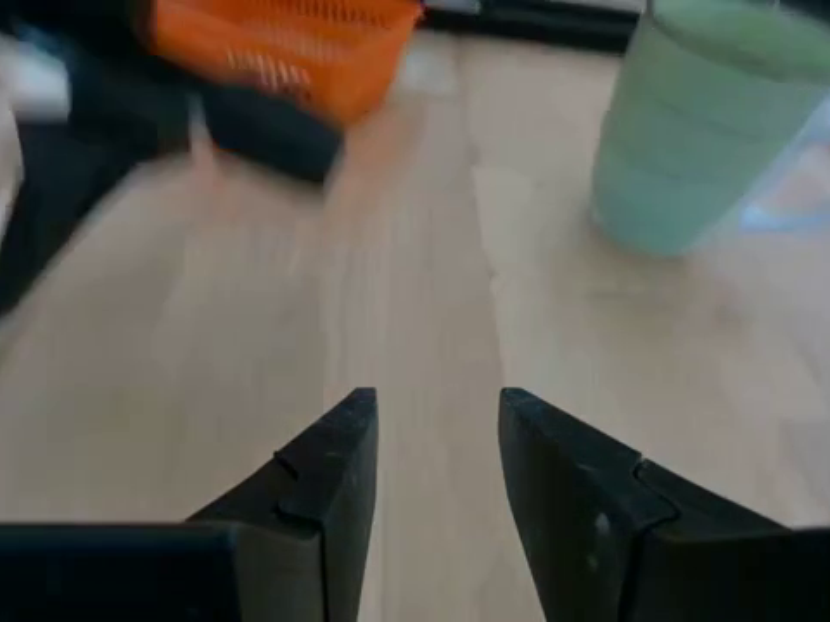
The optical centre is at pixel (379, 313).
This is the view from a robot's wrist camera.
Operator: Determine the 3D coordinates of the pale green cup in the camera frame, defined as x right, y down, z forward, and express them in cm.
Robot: 13.5, -9.0, 21.0
